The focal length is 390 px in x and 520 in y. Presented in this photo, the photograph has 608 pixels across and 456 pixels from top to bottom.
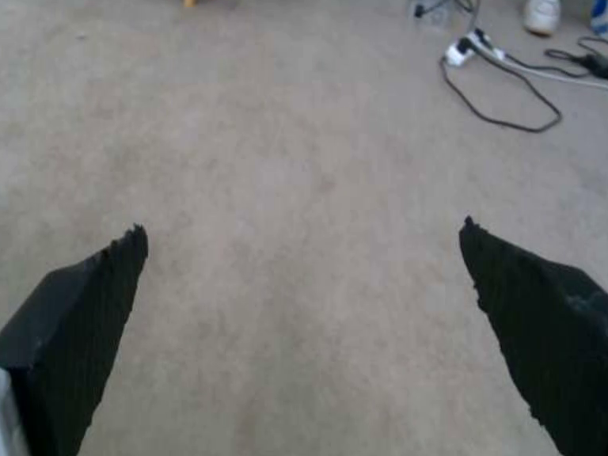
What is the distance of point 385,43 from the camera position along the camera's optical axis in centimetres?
126.0

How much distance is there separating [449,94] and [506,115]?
0.15 meters

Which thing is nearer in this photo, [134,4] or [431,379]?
[431,379]

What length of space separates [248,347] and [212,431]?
10.5cm

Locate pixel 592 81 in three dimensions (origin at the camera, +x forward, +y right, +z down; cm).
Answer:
(128.5, 89.6, -34.1)

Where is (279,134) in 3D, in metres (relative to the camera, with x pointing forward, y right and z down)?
(0.875, -0.057, -0.158)

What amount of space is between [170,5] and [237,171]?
0.70 m

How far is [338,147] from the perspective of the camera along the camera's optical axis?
0.88m

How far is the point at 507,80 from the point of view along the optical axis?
121.0cm

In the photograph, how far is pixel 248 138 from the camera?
33.48 inches

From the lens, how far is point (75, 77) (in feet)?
2.95

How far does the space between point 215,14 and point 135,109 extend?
0.49 metres

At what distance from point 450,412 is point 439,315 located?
13.0cm

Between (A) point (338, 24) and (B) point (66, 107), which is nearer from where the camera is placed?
(B) point (66, 107)

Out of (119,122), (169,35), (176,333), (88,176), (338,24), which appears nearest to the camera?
(176,333)

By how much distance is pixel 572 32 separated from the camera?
1526 millimetres

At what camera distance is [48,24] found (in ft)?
3.41

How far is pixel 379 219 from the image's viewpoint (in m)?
0.75

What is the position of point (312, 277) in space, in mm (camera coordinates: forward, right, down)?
(640, 12, 62)

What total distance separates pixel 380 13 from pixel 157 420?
1.30 meters

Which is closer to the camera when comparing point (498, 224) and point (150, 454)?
point (150, 454)

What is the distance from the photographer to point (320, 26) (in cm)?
127.4

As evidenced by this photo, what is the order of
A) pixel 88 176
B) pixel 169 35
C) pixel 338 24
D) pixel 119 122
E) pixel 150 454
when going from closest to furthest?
pixel 150 454
pixel 88 176
pixel 119 122
pixel 169 35
pixel 338 24
